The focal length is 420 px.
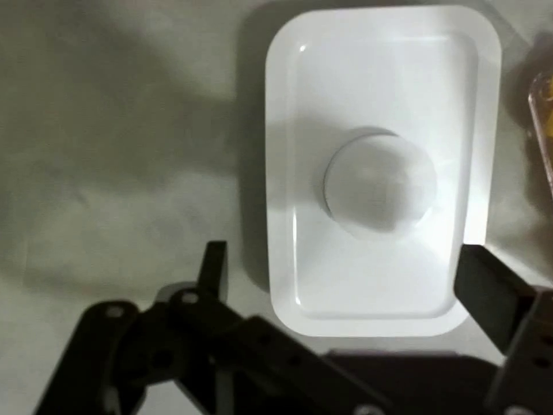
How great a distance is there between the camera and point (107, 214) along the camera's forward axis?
244mm

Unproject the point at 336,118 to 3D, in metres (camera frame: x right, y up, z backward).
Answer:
(0.028, 0.041, -0.197)

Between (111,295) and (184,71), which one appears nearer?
(184,71)

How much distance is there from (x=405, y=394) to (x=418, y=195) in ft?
0.42

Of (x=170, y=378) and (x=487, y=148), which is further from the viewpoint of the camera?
(x=487, y=148)

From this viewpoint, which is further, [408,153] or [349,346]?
[349,346]

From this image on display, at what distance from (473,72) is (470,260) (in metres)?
0.09

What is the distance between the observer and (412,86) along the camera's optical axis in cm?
19.4

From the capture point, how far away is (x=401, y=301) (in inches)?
8.51

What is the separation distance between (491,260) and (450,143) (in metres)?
0.07

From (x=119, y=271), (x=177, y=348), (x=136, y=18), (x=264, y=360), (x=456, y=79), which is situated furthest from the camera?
(x=119, y=271)

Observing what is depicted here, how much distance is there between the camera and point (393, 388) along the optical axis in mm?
85

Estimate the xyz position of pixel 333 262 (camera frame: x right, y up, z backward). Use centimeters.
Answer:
(2.8, -2.8, -21.1)

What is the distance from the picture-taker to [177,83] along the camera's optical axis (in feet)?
0.74

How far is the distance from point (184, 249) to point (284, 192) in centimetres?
8.0

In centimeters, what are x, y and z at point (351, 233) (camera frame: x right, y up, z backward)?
(3.6, -1.3, -20.6)

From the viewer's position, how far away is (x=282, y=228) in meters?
0.21

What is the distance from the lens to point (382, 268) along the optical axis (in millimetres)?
212

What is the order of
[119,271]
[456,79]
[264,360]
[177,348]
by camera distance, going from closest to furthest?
[264,360] → [177,348] → [456,79] → [119,271]

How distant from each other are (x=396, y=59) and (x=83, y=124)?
16.7 centimetres

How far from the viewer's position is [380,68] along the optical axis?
19.2 centimetres

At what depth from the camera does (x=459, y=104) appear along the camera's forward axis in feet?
0.64

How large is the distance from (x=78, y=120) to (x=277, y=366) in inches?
7.92
